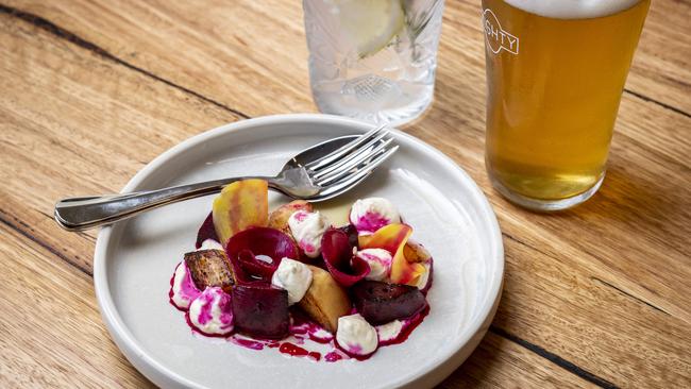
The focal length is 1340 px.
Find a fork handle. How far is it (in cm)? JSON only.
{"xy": [131, 202], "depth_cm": 77.2}
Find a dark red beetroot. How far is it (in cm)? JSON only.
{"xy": [386, 301], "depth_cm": 71.4}
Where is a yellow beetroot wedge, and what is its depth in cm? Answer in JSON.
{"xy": [240, 207], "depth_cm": 76.5}
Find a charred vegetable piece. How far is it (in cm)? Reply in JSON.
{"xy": [260, 310], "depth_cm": 70.8}
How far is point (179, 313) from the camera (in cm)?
73.5
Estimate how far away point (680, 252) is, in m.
0.781
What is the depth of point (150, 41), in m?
0.969
